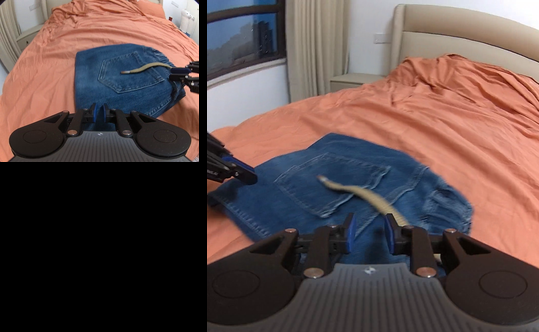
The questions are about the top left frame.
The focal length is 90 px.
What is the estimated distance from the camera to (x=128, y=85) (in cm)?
18.4

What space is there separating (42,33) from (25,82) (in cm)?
45.4

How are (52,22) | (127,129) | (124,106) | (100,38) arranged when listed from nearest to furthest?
(127,129) < (124,106) < (100,38) < (52,22)

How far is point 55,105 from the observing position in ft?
0.586

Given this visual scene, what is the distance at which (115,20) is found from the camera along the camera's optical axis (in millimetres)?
552

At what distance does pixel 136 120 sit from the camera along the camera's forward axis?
7.5cm

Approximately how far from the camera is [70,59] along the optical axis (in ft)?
0.900

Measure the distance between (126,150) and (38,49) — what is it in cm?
44.1

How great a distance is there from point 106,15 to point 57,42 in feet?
1.979

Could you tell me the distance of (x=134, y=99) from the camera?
0.162 meters

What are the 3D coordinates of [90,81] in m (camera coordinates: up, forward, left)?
(0.005, 0.199, 0.019)

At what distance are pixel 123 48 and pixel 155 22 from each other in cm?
79.0

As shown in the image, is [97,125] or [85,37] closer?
[97,125]

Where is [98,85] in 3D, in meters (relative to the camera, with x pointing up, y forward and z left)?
(-0.003, 0.190, 0.001)

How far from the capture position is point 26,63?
0.263 metres

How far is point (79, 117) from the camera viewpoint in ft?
0.279

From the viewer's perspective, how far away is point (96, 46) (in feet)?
1.076

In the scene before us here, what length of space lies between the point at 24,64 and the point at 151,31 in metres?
0.753

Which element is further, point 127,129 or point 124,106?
point 124,106

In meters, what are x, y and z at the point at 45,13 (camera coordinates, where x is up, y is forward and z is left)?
(0.897, 0.779, 0.685)

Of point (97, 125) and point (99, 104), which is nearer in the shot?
point (97, 125)

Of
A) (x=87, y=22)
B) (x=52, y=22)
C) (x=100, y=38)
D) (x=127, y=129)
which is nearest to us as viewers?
(x=127, y=129)

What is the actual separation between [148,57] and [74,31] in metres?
0.348
